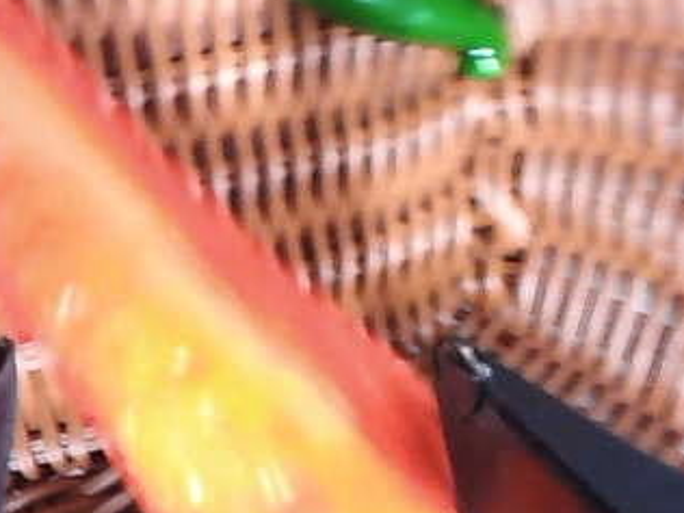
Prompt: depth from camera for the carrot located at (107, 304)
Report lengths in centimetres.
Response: 11.6 centimetres

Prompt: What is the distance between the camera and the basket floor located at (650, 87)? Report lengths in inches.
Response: 6.8 inches

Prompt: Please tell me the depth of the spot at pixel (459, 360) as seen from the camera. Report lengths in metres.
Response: 0.114 metres

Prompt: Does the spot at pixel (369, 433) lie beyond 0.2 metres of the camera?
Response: No

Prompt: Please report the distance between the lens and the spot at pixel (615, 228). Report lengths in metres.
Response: 0.187 metres

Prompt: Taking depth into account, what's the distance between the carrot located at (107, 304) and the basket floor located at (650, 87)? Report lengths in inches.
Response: 4.1 inches

